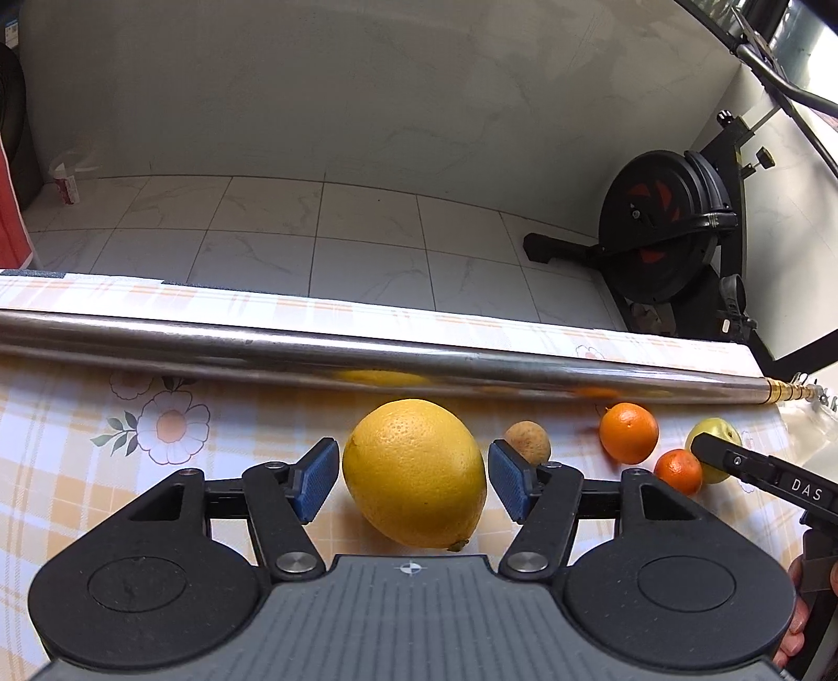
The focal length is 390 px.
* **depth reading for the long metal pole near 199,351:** 169mm
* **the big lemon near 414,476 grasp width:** 53mm
